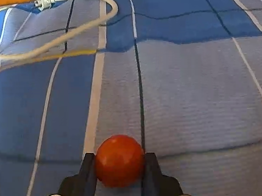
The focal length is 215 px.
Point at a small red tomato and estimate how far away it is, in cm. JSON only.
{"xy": [119, 165], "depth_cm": 10.4}
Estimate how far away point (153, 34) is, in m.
0.197
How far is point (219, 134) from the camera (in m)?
0.126
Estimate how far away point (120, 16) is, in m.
0.226
